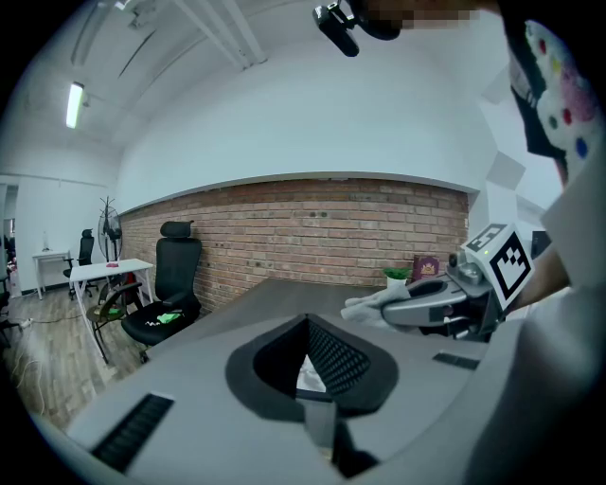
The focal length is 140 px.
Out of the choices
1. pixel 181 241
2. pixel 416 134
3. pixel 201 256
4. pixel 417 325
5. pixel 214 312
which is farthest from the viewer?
pixel 201 256

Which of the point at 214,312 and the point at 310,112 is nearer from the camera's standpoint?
the point at 214,312

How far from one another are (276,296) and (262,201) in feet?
2.174

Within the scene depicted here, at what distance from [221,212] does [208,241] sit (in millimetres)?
282

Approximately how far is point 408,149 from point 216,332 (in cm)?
125.5

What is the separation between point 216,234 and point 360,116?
1.363 metres

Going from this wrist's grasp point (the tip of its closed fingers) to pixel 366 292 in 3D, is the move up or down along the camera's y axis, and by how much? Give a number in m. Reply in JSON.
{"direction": "down", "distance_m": 0.234}

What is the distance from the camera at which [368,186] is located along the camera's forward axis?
827mm

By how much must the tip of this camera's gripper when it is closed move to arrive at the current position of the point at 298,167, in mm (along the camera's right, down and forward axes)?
(-34, -490, 665)

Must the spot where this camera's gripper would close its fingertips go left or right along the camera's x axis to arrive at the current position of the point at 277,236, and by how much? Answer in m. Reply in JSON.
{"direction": "left", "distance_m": 0.182}

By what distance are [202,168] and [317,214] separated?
1.012 m

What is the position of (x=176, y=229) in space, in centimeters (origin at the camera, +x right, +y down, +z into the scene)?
(-110.0, -10.9, 100.6)

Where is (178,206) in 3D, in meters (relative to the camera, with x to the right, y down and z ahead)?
(-1.330, -0.378, 1.223)

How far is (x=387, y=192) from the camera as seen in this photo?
805 millimetres

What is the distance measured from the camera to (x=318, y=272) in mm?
925

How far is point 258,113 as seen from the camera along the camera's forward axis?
817 mm

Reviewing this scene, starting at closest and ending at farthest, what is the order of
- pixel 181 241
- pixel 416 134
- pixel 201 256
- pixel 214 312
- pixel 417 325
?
pixel 417 325 → pixel 214 312 → pixel 416 134 → pixel 181 241 → pixel 201 256

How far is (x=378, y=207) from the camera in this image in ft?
2.702

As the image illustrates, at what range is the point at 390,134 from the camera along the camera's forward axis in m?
0.647

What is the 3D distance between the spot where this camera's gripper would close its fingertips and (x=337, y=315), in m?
0.509

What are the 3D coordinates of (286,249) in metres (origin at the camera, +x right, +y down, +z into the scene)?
(-0.114, 0.050, 0.966)

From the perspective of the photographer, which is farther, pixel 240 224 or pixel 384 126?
pixel 240 224

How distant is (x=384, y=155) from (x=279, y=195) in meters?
0.702

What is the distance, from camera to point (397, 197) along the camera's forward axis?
79.4 centimetres

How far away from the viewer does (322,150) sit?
2.424 ft

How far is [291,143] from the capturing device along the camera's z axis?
0.777 m
